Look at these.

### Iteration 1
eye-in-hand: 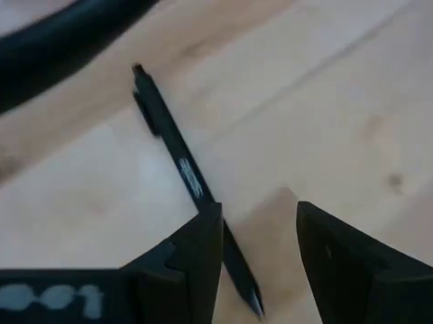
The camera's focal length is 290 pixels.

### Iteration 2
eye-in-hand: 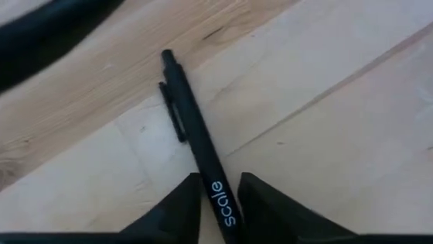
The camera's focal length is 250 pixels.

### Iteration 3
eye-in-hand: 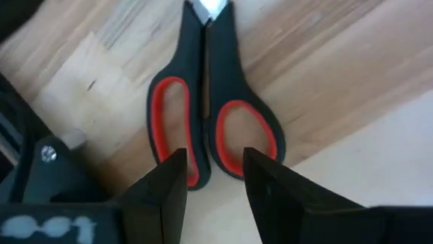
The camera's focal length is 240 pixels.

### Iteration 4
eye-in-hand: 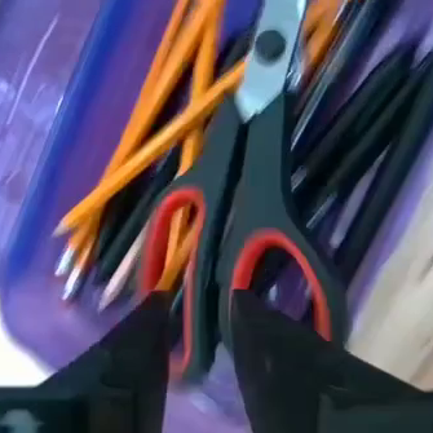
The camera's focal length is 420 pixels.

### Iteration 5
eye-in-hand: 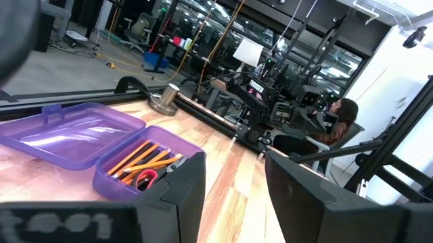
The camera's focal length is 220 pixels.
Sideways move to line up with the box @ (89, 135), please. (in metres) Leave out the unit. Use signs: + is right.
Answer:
-0.243
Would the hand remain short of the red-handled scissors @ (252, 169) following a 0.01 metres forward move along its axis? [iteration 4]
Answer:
Yes
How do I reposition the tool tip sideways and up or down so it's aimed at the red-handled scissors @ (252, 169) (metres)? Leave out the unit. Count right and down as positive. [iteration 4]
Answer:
0.016, -0.031
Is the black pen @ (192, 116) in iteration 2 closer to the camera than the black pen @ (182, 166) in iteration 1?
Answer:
Yes
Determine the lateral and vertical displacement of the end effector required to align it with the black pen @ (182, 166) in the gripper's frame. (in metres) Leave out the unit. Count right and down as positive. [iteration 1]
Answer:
-0.037, -0.004
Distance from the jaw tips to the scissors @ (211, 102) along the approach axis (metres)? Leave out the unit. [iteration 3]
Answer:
0.026
